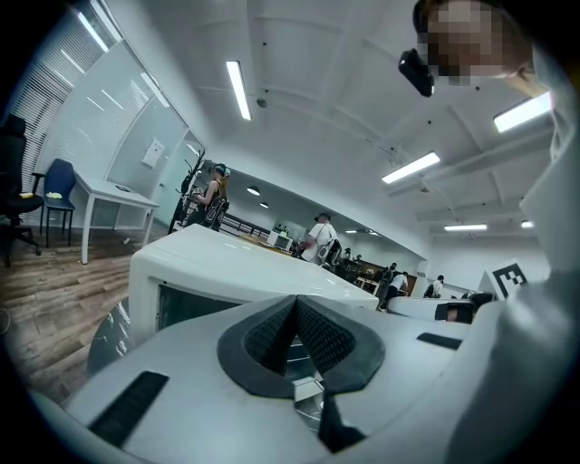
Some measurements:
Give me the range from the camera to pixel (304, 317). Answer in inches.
3.6 in, roughly.
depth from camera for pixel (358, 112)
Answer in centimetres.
It's about 202.5 cm away.
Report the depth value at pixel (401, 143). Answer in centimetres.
I'd estimate 214.0 cm.
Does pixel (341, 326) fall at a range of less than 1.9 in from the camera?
no
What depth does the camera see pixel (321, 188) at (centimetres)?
Estimated at 336.9 cm.
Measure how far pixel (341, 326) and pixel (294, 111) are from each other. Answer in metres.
That's roughly 3.531 m.
